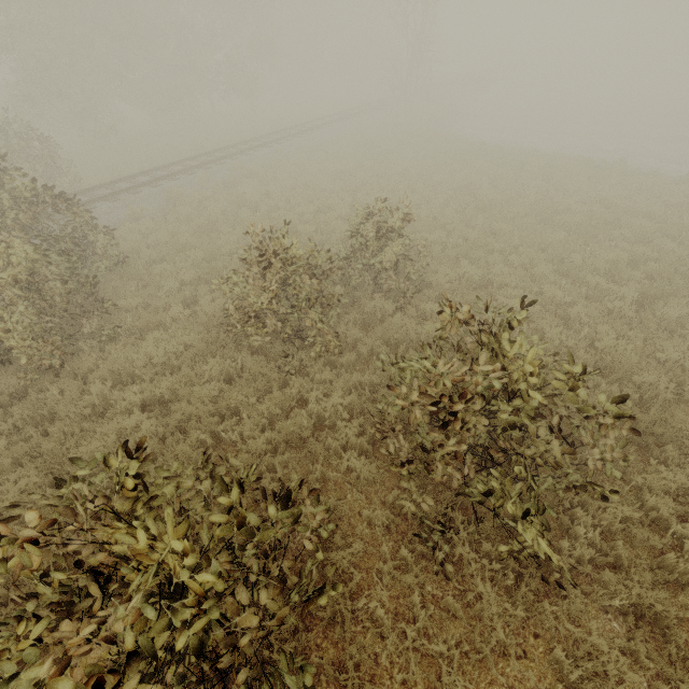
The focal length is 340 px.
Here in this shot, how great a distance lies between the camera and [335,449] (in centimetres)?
572

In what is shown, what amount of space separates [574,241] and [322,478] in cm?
1027

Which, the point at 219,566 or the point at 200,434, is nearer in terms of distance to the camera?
the point at 219,566

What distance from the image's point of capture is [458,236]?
11.3 m

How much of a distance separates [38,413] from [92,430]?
128cm

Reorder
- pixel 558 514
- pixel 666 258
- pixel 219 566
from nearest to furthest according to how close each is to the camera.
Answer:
pixel 219 566 → pixel 558 514 → pixel 666 258

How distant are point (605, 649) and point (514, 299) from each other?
6.26 metres

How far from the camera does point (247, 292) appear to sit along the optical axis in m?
6.27

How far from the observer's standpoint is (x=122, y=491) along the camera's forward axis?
2.60m

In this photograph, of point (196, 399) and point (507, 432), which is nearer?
point (507, 432)

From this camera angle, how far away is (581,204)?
13.2m

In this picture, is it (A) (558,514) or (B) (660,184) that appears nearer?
(A) (558,514)

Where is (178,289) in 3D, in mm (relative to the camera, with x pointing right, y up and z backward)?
(-4345, 1448, -9000)

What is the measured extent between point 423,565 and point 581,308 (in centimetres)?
667

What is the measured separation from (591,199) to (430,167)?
6.93 metres

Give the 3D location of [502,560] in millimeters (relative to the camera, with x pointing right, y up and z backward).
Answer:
(1928, -2638, -4211)

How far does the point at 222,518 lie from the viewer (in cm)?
238

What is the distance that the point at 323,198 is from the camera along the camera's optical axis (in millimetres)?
13789

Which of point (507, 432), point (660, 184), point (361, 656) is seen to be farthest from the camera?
point (660, 184)

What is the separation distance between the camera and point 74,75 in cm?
2142
